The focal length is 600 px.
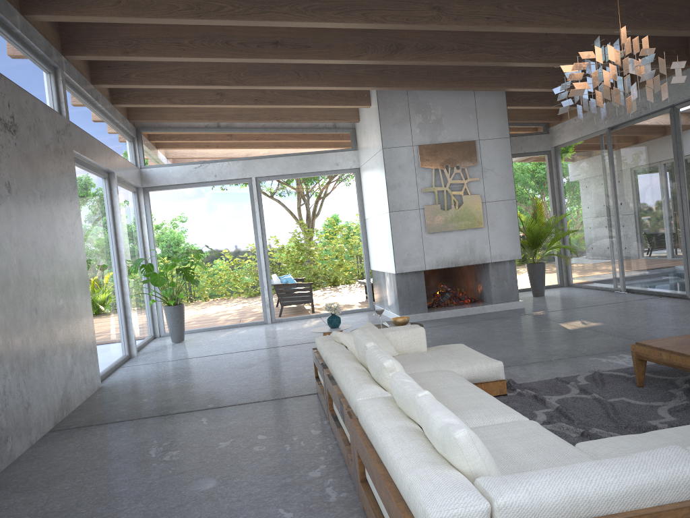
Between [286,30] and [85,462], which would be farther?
[286,30]

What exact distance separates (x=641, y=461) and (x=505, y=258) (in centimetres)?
764

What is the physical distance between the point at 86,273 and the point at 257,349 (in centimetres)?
252

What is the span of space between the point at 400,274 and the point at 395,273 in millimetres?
167

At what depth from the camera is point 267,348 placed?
8194mm

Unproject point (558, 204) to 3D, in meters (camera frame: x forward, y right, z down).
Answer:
(11.69, 4.17, -1.07)

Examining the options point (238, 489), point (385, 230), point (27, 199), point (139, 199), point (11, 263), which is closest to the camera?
point (238, 489)

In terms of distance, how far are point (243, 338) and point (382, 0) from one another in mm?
5433

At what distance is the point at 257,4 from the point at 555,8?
10.2 feet

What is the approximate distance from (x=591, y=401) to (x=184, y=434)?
3.02 meters

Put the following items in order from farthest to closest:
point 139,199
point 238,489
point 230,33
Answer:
point 139,199 → point 230,33 → point 238,489

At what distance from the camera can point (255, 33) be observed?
23.0 feet

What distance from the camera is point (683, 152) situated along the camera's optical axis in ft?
27.3

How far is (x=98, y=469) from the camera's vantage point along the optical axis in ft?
13.1

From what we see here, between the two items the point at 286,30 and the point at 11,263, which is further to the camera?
the point at 286,30

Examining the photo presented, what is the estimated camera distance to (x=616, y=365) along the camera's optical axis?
524 centimetres

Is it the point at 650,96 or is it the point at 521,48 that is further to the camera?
the point at 521,48

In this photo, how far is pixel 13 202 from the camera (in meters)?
4.88

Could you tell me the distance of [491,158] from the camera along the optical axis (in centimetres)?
931

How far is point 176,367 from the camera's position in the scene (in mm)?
7432

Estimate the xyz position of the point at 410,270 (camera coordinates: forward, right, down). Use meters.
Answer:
(9.15, 1.01, 0.18)

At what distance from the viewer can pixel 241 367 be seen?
7.02 metres

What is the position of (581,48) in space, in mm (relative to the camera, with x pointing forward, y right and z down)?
(7590, 3000, -2666)
